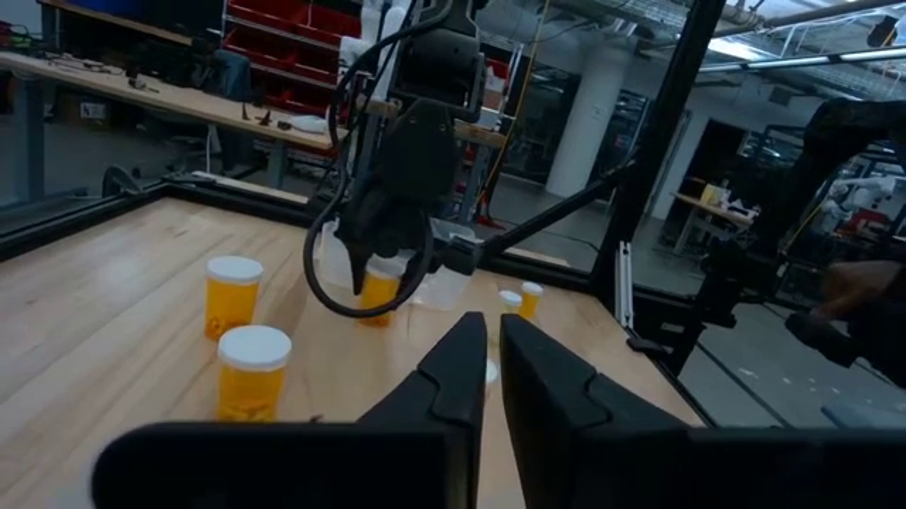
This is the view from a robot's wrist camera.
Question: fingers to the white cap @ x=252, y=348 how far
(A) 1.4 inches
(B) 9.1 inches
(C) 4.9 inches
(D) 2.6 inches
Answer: (B) 9.1 inches

